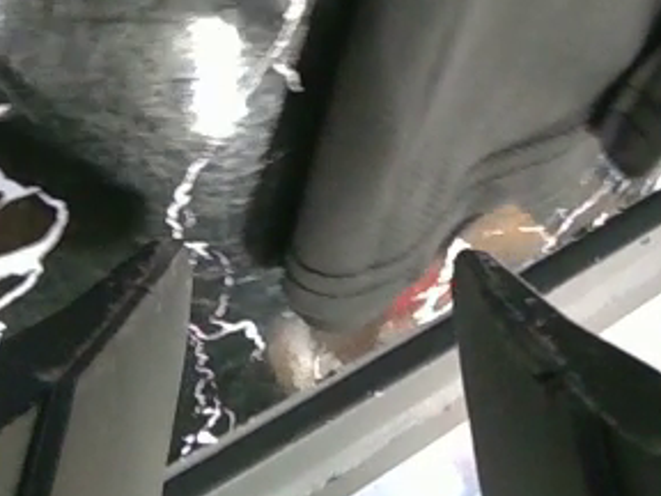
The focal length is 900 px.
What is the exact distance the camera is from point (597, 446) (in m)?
0.07

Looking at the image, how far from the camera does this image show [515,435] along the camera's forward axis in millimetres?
102

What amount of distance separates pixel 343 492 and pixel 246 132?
29.8cm

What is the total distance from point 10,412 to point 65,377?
10 mm

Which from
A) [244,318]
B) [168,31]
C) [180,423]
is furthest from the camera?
[180,423]

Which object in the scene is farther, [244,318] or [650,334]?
[650,334]

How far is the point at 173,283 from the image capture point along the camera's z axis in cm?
13.3

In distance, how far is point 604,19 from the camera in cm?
19.0

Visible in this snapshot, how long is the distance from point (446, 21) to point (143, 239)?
0.06 metres

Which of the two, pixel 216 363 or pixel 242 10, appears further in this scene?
pixel 216 363

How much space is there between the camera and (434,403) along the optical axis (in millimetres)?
380

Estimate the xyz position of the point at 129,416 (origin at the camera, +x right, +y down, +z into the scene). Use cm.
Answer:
(-2.4, 2.0, 11.0)

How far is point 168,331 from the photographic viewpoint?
13.2cm

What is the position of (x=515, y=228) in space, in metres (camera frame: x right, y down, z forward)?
(0.055, -0.006, 0.268)

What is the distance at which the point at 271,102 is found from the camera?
141mm

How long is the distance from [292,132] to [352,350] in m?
0.13

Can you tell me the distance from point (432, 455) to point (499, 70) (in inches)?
13.15

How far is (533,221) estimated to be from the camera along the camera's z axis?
10.84 inches

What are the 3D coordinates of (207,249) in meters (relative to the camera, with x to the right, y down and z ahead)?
(-0.023, 0.000, 0.168)

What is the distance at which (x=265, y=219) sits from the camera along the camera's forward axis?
173mm

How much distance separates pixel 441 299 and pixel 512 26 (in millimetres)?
128

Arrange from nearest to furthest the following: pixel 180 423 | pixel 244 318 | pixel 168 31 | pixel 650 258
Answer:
pixel 168 31
pixel 244 318
pixel 180 423
pixel 650 258
